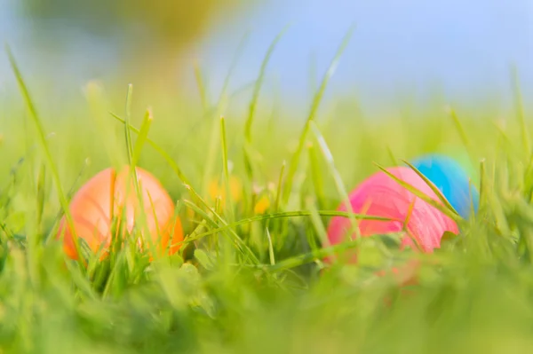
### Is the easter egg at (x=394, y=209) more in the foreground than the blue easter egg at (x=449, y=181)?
Yes

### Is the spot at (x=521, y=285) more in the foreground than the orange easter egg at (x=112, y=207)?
Yes

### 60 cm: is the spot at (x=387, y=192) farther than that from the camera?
No

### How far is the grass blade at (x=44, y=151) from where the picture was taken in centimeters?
30.9

